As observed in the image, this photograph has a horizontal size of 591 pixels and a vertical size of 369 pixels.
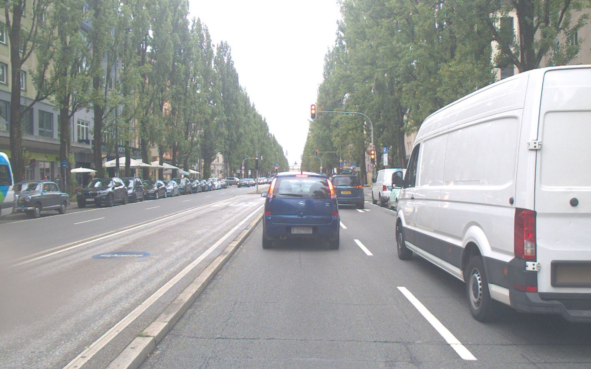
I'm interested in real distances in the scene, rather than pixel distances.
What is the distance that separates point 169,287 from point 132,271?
4.74ft

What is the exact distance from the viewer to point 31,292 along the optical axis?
6699 mm

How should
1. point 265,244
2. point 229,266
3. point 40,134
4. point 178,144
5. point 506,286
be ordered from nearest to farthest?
point 506,286 < point 229,266 < point 265,244 < point 40,134 < point 178,144

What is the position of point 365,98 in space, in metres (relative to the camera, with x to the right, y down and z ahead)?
(7.45, -8.67, 57.90)

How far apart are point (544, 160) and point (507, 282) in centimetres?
118

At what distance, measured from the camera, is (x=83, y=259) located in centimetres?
941

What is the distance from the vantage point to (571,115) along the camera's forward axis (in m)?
4.84

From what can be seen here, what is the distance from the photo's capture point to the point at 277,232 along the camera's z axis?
37.3 ft

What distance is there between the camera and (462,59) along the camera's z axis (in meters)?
24.0

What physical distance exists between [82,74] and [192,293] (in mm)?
37200

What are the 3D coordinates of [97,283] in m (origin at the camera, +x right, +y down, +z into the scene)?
(-2.57, 1.22, 7.18)

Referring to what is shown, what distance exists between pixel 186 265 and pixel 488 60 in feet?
65.4

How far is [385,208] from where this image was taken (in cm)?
2694

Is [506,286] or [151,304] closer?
[506,286]

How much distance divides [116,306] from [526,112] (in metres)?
4.64

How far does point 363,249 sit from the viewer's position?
11.5 m

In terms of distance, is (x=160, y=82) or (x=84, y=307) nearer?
(x=84, y=307)

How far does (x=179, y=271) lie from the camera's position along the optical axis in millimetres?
8170

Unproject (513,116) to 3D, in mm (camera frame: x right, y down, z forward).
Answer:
(2138, -639, 5305)

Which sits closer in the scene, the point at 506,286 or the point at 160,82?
the point at 506,286

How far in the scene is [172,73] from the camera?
244 feet

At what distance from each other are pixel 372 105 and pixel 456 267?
153ft

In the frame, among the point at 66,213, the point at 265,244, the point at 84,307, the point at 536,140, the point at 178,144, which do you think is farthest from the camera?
the point at 178,144
